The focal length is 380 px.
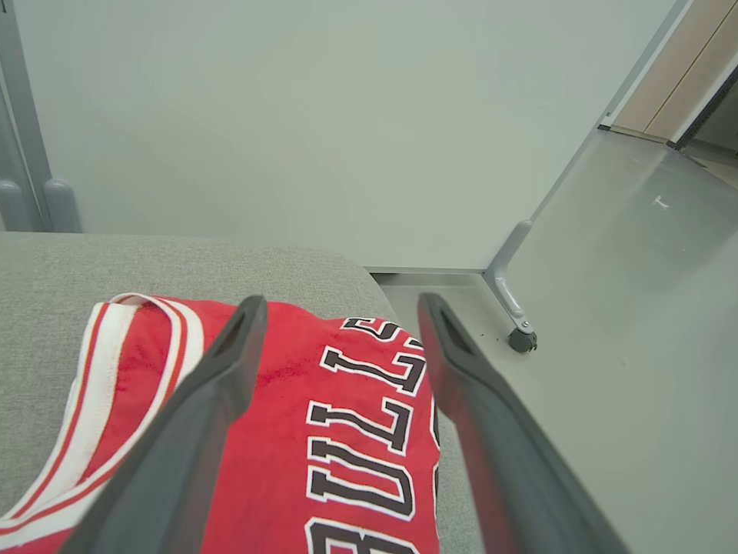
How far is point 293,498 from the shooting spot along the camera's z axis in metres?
0.162

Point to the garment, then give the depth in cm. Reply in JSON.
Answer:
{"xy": [344, 431], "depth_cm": 19.5}

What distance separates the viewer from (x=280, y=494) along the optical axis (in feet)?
0.531

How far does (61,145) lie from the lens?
500 millimetres

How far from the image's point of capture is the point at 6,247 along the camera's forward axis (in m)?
0.282

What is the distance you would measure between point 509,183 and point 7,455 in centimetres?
84.1

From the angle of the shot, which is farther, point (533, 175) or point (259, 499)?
point (533, 175)

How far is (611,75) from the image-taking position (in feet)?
2.340

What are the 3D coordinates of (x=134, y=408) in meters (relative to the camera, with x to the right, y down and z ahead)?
(-0.118, 0.067, 0.180)

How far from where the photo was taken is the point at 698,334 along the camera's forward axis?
1327 mm

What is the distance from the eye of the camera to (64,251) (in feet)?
0.975

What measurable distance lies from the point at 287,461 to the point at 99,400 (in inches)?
4.07

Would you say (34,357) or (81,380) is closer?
(81,380)

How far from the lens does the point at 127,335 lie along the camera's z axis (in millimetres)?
197

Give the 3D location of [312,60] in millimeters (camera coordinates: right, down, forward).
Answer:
(-81, -311, 536)

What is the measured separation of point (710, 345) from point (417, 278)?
1.044 metres

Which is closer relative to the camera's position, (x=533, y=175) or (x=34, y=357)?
(x=34, y=357)

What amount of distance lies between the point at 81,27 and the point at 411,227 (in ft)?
2.068
